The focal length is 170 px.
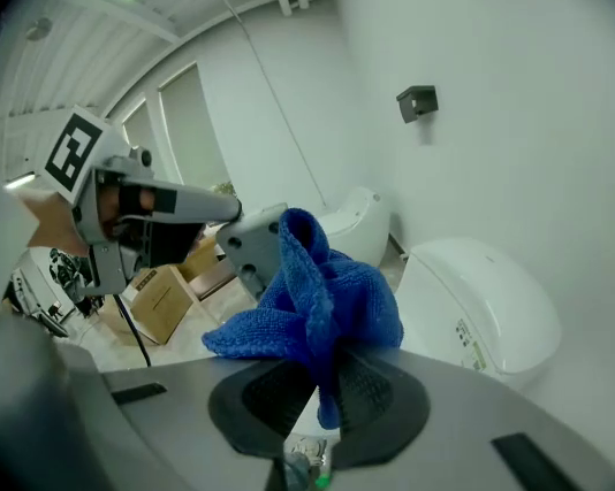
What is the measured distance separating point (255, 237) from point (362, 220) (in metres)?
1.045

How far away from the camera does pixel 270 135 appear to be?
165.1cm

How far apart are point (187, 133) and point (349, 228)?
226.7 centimetres

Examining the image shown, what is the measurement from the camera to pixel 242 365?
0.069 meters

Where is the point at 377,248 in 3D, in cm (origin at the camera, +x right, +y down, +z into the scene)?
(51.5, 2.3, 122.6)

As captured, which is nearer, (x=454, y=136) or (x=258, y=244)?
(x=258, y=244)

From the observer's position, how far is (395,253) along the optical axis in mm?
1450

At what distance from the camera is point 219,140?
67.74 inches

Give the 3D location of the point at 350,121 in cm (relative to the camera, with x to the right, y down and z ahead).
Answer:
(39.4, -121.9, 147.6)

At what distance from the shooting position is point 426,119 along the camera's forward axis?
580 millimetres

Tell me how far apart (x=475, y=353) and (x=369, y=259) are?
109.4 centimetres

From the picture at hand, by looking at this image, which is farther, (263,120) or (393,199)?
(263,120)

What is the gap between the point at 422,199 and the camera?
0.840 metres

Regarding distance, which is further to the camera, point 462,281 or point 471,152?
point 471,152

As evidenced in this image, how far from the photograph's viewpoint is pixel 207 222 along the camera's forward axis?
155mm

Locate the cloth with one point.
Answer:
(316, 291)

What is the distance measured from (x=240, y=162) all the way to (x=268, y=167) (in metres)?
0.339

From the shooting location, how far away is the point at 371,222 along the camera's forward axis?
43.99 inches
